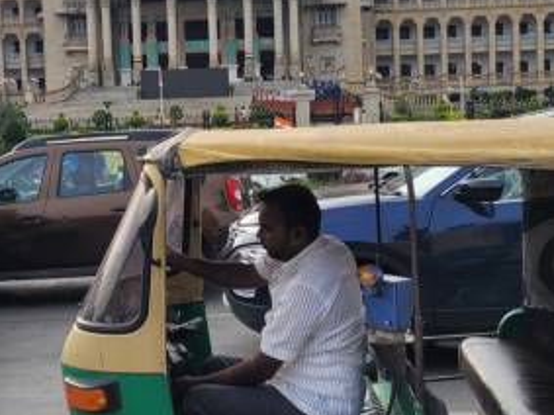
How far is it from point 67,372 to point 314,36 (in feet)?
213

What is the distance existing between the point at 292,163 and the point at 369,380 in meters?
1.44

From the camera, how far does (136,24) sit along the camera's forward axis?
60.4m

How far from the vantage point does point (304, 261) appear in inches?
140

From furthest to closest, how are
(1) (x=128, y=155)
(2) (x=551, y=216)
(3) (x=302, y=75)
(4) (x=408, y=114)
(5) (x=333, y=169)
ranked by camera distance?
(3) (x=302, y=75) → (4) (x=408, y=114) → (1) (x=128, y=155) → (2) (x=551, y=216) → (5) (x=333, y=169)

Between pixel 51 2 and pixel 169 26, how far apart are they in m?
11.9

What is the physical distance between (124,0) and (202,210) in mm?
62924

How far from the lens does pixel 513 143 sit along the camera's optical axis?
3.11m

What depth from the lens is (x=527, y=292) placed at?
4.74 metres

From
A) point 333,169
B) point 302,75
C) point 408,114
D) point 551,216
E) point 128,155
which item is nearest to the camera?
point 333,169

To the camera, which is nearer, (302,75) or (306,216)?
(306,216)

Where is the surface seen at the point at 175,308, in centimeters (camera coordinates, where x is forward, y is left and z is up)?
(426, 45, -45)

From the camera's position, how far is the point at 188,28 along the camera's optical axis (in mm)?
67618

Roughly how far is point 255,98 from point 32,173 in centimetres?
3765

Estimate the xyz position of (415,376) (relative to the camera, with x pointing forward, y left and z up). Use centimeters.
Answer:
(349, -50, -61)

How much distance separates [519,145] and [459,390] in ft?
13.1

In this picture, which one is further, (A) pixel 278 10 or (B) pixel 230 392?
(A) pixel 278 10

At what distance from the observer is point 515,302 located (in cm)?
723

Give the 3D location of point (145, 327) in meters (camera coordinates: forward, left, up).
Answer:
(3.38, 0.46, -0.42)

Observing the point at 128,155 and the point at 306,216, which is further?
the point at 128,155

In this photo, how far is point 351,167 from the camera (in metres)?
3.17

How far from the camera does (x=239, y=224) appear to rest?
8.60 m

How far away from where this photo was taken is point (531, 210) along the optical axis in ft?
15.3
